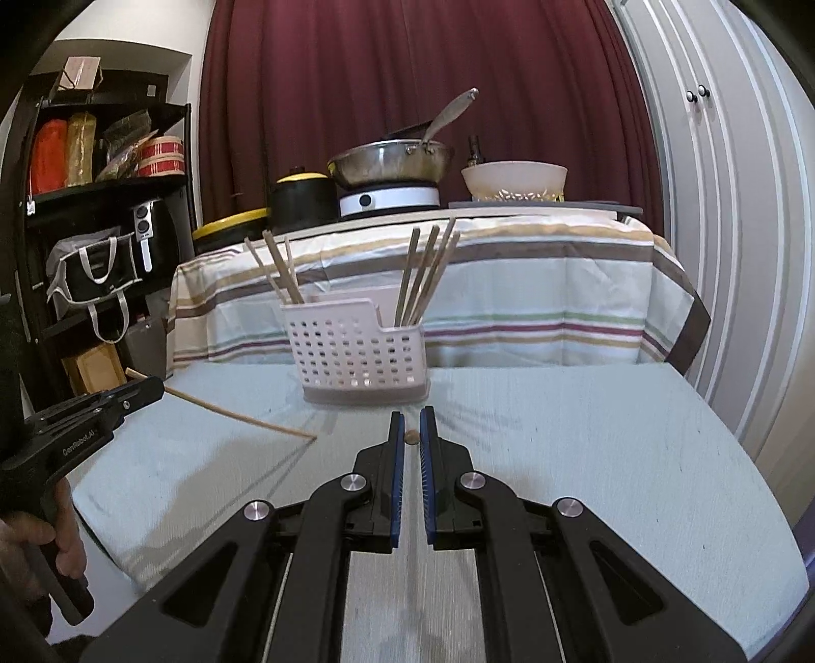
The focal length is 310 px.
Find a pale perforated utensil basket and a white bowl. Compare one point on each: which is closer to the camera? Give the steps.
Pale perforated utensil basket: pixel (349, 360), depth ~ 39.9 cm
White bowl: pixel (496, 180), depth ~ 52.8 cm
Comparison: 39.9 < 52.8
Answer: pale perforated utensil basket
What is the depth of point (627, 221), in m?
0.457
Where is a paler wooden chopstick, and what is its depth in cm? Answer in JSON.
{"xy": [434, 231], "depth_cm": 28.3}
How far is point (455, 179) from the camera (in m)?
0.931
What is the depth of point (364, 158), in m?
0.590
